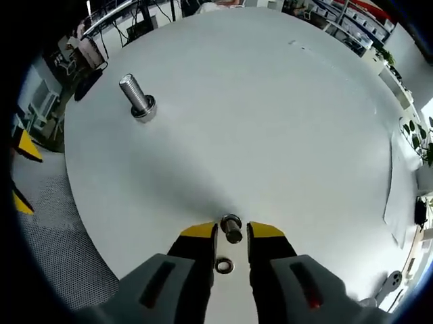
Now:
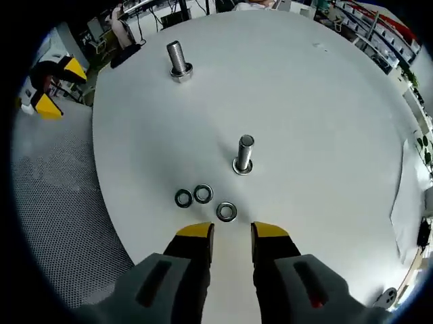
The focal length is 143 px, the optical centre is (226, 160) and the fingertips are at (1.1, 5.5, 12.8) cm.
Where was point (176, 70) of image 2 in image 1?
[137, 109]
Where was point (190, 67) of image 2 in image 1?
[153, 102]
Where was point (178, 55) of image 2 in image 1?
[135, 91]
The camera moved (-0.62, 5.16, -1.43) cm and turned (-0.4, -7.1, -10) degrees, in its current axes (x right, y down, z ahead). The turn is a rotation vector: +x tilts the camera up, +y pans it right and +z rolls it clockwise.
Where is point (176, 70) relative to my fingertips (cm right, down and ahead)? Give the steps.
Match in image 1: (137, 109)
Lens distortion: too large to triangulate
Depth by eye ≈ 17.3 cm
Right of the camera ≈ -7.5 cm
Down from the camera ≈ -13.5 cm
Offset = (right, down, depth) - fingertips = (-7.5, -13.5, 17.3) - (1.1, 5.5, 12.8) = (-8.6, -19.0, 4.5) cm
If I closed now, would that point be between the fingertips? no
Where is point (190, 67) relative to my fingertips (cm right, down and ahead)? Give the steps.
Match in image 1: (153, 102)
Lens distortion: too large to triangulate
Depth by eye ≈ 17.8 cm
Right of the camera ≈ -5.5 cm
Down from the camera ≈ -14.1 cm
Offset = (right, down, depth) - fingertips = (-5.5, -14.1, 17.8) - (1.1, 5.5, 12.8) = (-6.6, -19.6, 5.0) cm
If I closed now, would that point be between the fingertips? no
